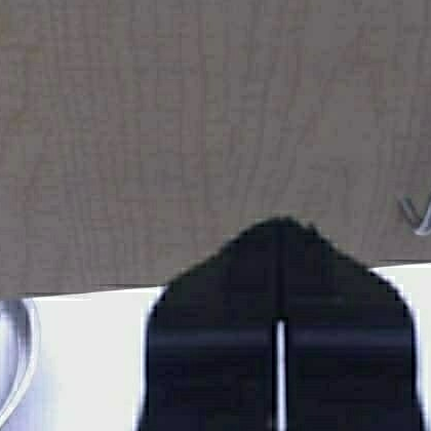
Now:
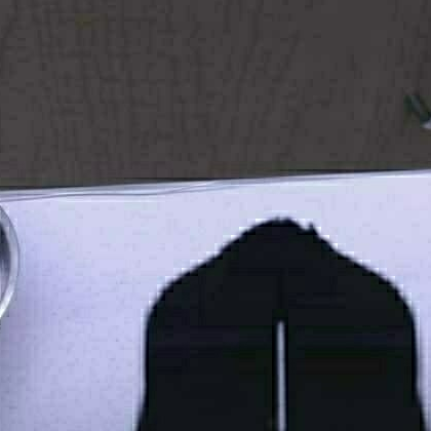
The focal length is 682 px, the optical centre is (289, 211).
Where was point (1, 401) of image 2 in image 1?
out of view
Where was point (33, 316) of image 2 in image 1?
[54, 389]
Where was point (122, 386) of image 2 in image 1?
out of view
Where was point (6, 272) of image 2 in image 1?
[29, 348]
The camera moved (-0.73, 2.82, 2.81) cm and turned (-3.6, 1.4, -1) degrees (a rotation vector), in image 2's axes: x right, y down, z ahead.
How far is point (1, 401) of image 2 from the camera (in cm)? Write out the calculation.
In image 1: out of view, so can't triangulate
Depth ≈ 54.4 cm
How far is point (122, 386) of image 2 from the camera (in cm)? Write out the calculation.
In image 1: out of view, so can't triangulate
Depth ≈ 57.0 cm
